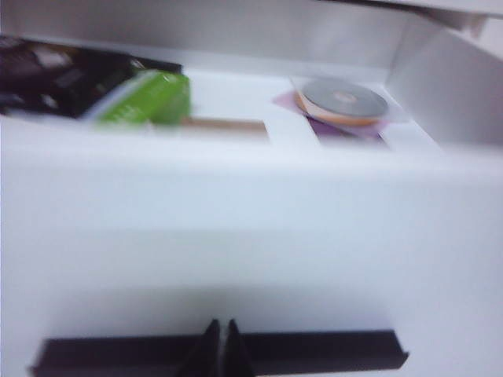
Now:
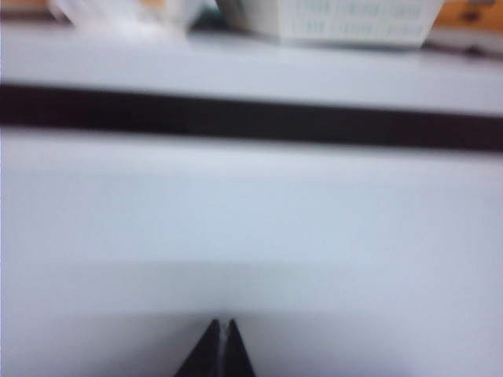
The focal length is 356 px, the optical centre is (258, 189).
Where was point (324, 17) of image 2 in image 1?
out of view
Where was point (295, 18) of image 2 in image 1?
out of view
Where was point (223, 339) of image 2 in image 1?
on the gripper
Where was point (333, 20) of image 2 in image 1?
out of view
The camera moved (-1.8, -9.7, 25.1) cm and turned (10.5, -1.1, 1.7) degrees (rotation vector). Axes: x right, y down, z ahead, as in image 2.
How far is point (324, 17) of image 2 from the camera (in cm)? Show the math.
Match in image 1: out of view, so can't triangulate
Depth by eye ≈ 19.9 cm
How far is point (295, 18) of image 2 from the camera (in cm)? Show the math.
Match in image 1: out of view, so can't triangulate
Depth by eye ≈ 19.5 cm
